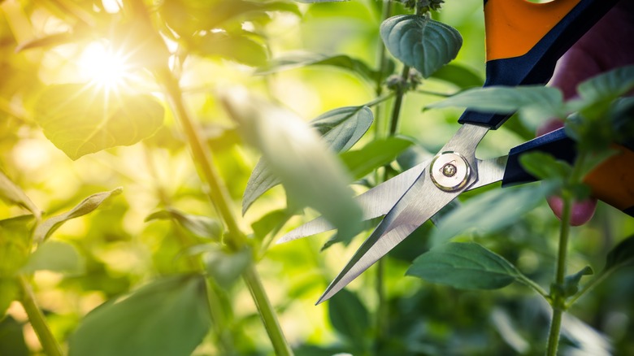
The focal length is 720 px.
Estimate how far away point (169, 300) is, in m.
0.154
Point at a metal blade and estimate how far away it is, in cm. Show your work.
Location: (392, 193)
Edges: (275, 242), (506, 159)
Size in the image = sqrt((506 - 275)^2 + (242 - 159)^2) = 245 px
Actual size: about 6.5 cm
Distance from the camera = focal length * actual size / size in the image = 720 * 6.5 / 245 = 19.1 cm
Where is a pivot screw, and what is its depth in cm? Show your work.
Location: (449, 171)
Edges: (432, 162), (466, 180)
Size in the image = sqrt((466 - 432)^2 + (180 - 162)^2) = 38 px
Actual size: about 1.1 cm
Distance from the camera = focal length * actual size / size in the image = 720 * 1.1 / 38 = 20.8 cm
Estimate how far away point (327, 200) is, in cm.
11.5
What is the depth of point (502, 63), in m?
0.183
